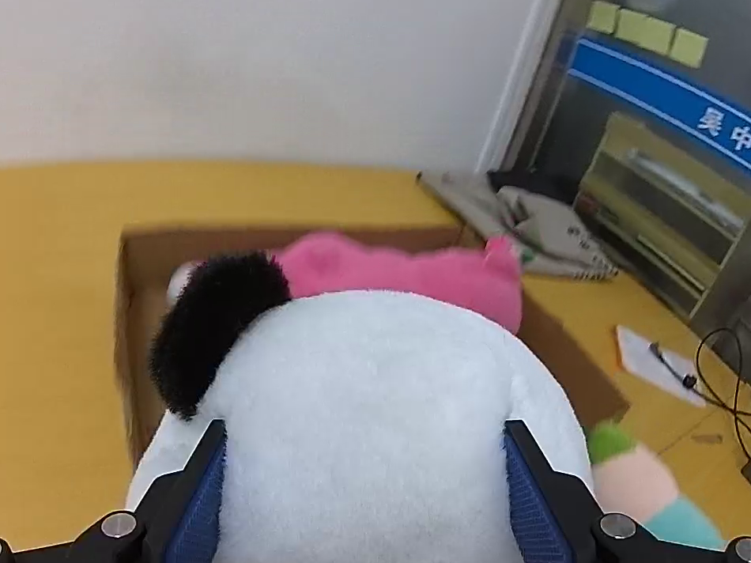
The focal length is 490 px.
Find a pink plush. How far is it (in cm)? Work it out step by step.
Pixel: (481, 281)
Edges: (282, 249), (520, 287)
Size in the image = √((520 − 282)² + (287 − 249)²) = 241 px
Real size ≈ 25.2 cm
Depth = focal length × real size / size in the image = 490 × 25.2 / 241 = 51.2 cm
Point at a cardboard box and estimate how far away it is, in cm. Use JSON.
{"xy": [151, 257], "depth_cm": 47.6}
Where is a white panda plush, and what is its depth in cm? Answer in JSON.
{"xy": [366, 560], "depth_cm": 8.9}
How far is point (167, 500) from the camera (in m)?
0.084
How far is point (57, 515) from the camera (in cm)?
28.6
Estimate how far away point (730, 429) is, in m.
0.588
